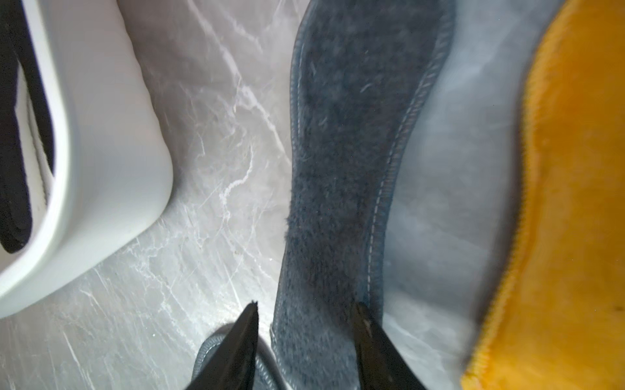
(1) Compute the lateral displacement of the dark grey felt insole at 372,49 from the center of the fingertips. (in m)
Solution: Right 0.036 metres
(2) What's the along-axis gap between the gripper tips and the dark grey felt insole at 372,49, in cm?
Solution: 7.9 centimetres
